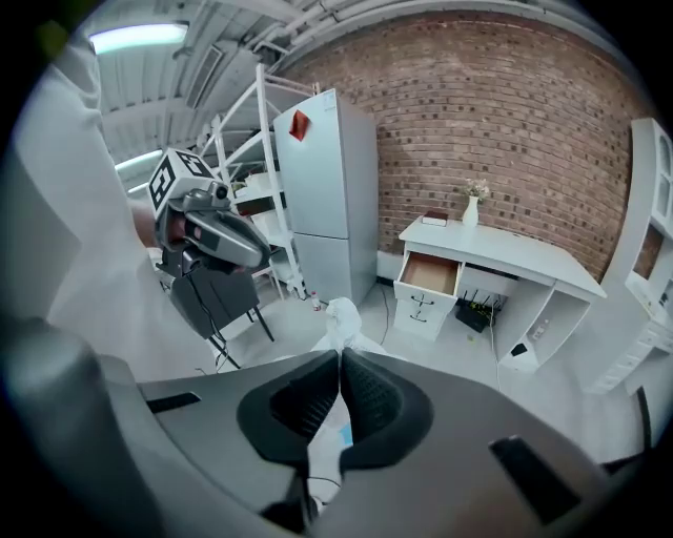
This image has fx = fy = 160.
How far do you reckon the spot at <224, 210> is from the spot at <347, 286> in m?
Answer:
1.09
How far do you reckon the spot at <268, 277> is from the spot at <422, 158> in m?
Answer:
2.15
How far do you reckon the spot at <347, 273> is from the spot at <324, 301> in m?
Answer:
0.47
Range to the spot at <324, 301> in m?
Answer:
1.51
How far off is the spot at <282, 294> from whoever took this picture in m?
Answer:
1.63
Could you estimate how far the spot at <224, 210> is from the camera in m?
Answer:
0.21
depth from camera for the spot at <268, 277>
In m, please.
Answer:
2.05
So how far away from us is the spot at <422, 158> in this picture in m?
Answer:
1.04
